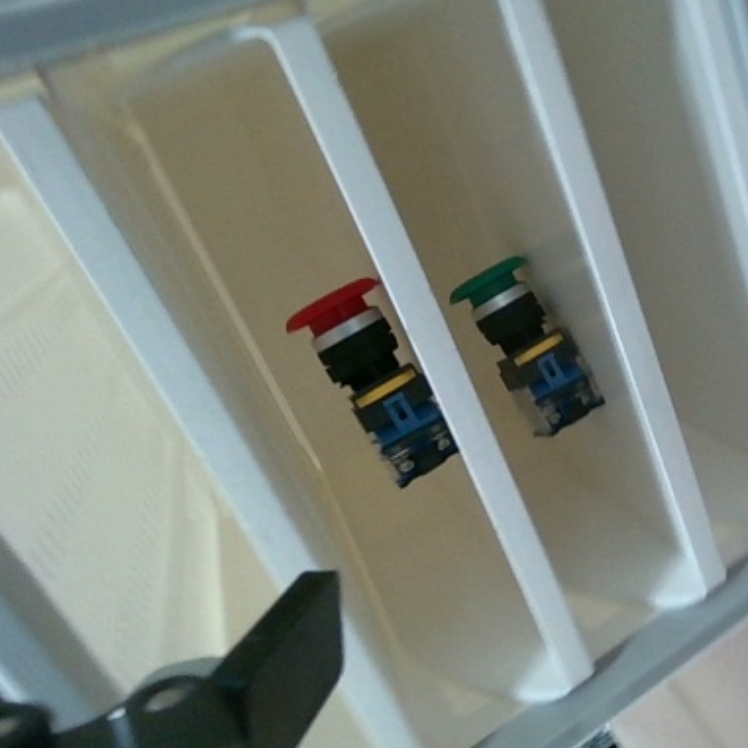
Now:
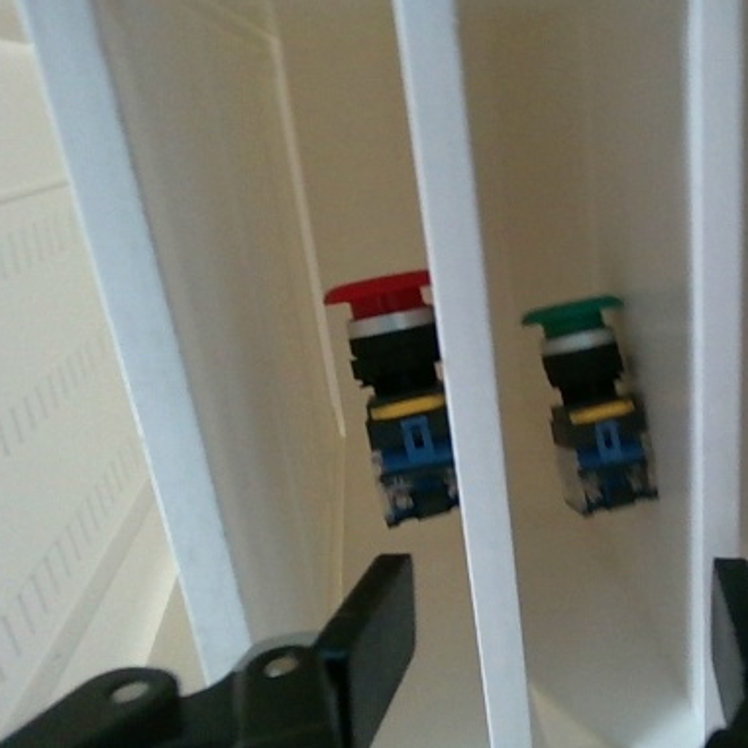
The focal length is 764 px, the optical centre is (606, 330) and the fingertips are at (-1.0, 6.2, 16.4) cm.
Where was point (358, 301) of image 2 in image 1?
[314, 321]
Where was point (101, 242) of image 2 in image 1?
[125, 315]
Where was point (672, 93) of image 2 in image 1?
[511, 80]
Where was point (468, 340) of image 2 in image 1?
[421, 311]
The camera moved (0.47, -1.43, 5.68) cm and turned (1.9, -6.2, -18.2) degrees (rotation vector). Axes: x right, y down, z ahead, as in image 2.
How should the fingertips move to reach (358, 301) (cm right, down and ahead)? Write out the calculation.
Match in image 1: (314, 321)
Lens distortion: small
Corrected for the turn = (314, 321) rotated by (-1.9, 6.2, 18.2) degrees = (417, 271)
Shift in x = 417 - 358 = 59 px
Pixels from centre = 417 - 606 = -189 px
Depth = (focal length * move right - pixels from centre * move ahead) / shift = (764 * 0.47 - (-189) * 5.68) / 59 = (359.08 - (-1073.52)) / 59 = 1432.6 / 59 = 24.3 cm
Right of the camera = (x - centre x) * depth / focal length = (358 - 606) * 24.3 / 764 = -7.9 cm
Down from the camera = (y - centre y) * depth / focal length = (301 - 330) * 24.3 / 764 = -0.9 cm
Offset = (right, down, depth) - fingertips = (-7.9, -0.9, 24.3) - (-1.0, 6.2, 16.4) = (-6.9, -7.1, 7.9) cm
Would the fingertips close on that exact spot? no
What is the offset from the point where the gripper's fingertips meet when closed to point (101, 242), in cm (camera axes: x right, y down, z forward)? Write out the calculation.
Match in image 1: (125, 315)
Lens distortion: small
Corrected for the turn = (125, 315) rotated by (-1.9, 6.2, 18.2) degrees = (256, 212)
Shift in x = 256 - 101 = 155 px
Pixels from centre = 256 - 606 = -350 px
Depth = (focal length * move right - pixels from centre * move ahead) / shift = (764 * 0.47 - (-350) * 5.68) / 155 = (359.08 - (-1988)) / 155 = 2347.08 / 155 = 15.1 cm
Right of the camera ≈ -10.1 cm
Down from the camera ≈ -1.8 cm
Offset = (right, down, depth) - fingertips = (-10.1, -1.8, 15.1) - (-1.0, 6.2, 16.4) = (-9.1, -8.0, -1.3) cm
Would the fingertips close on that exact spot? no
